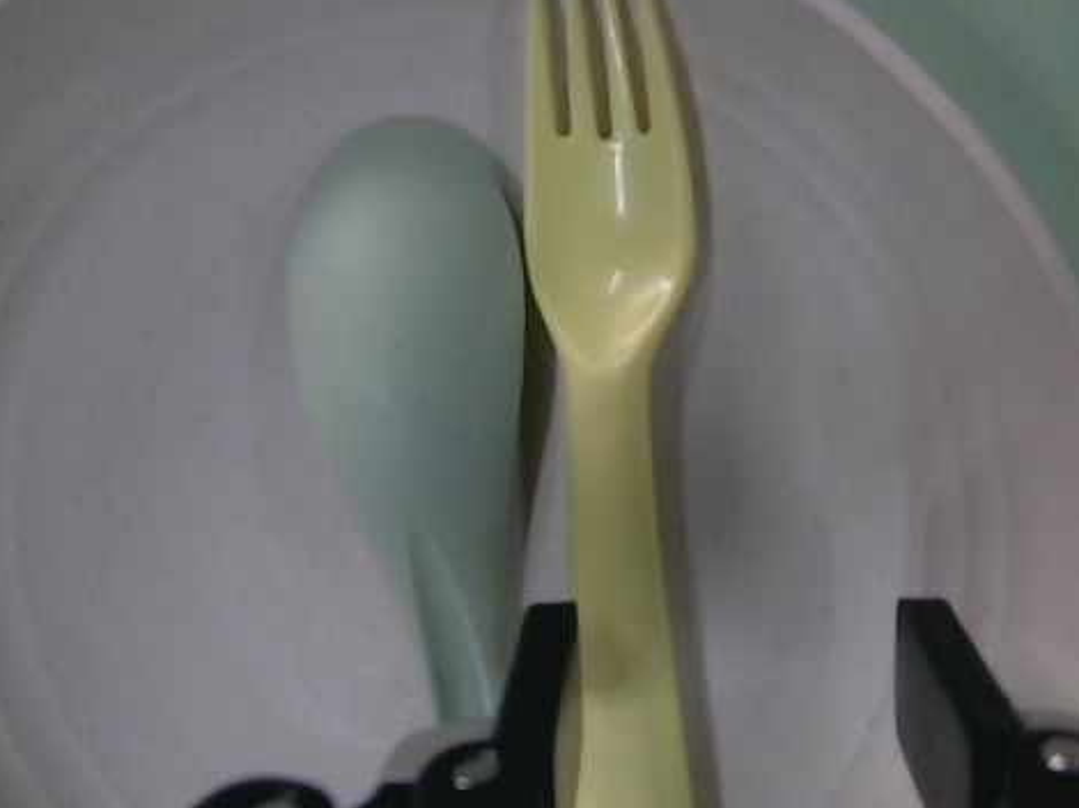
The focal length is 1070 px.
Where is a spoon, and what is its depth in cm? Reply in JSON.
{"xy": [405, 292], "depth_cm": 15.4}
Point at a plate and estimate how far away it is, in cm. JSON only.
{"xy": [159, 618], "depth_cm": 17.4}
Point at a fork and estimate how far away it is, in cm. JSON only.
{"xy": [609, 182], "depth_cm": 15.7}
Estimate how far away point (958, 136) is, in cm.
13.8
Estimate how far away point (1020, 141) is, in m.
0.162
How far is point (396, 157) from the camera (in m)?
0.157
